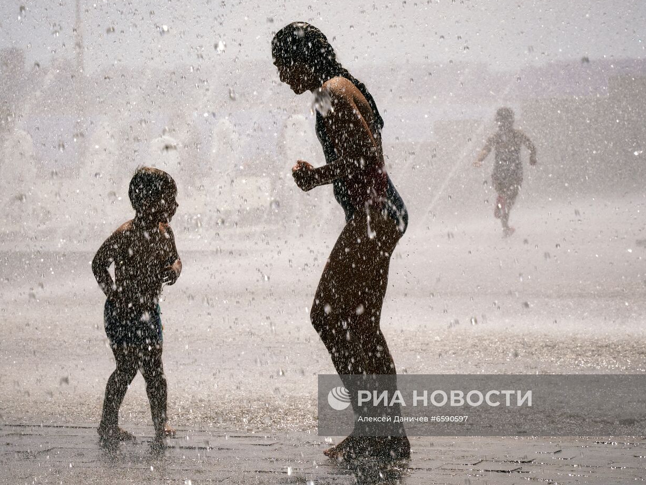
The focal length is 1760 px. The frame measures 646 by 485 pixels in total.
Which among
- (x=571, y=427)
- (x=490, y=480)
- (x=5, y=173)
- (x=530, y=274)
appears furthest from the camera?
(x=5, y=173)

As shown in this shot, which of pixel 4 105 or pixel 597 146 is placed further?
pixel 597 146

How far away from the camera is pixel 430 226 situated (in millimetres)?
35194

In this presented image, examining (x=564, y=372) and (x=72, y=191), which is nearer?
(x=564, y=372)

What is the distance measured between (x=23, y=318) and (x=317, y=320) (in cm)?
931

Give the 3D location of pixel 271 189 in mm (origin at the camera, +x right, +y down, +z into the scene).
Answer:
(-1129, -1158, 38716)

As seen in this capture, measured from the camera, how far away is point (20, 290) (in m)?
20.0

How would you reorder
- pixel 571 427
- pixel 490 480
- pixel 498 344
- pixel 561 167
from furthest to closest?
pixel 561 167 > pixel 498 344 > pixel 571 427 > pixel 490 480

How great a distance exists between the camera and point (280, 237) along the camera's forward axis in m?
33.2

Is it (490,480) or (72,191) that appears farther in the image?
(72,191)

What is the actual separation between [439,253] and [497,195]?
1154 millimetres

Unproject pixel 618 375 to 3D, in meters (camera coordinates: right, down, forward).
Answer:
(1.56, 0.70, 9.31)

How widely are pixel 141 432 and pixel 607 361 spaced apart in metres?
3.76

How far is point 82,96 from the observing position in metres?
32.5

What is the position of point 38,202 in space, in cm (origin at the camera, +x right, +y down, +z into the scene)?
(-628, -88, 3889)

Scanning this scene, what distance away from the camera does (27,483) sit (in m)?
5.75

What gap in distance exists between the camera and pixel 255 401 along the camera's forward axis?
8.51m

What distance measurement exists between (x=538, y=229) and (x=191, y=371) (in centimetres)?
1856

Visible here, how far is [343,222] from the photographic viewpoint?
119ft

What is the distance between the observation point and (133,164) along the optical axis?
41.6m

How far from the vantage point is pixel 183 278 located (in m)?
20.7

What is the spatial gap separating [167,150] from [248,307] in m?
22.9

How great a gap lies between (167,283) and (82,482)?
5.15 ft
